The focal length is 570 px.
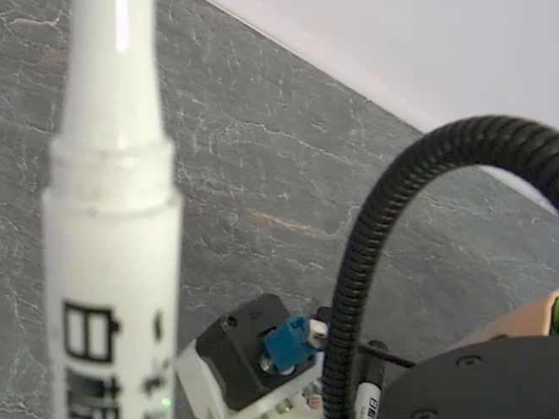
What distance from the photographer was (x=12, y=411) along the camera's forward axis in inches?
10.58

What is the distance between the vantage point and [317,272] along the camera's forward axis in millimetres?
452

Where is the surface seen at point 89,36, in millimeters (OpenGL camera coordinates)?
(-17, 15, -50)

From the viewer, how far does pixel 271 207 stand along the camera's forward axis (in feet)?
1.503

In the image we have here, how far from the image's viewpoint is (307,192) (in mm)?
490

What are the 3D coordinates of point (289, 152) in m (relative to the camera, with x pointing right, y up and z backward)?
(0.003, 0.042, -0.501)

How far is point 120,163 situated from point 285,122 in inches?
18.58

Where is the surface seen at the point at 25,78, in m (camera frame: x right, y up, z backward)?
(-0.175, 0.087, -0.378)

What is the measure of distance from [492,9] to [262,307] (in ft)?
1.421

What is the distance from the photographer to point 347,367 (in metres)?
0.203

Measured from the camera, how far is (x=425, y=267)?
0.527m

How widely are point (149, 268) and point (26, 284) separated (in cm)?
28.8

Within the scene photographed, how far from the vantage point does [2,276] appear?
0.300 m

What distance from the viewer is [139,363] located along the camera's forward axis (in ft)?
0.181

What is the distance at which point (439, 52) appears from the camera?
1.982ft

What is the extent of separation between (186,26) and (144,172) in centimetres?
48.1
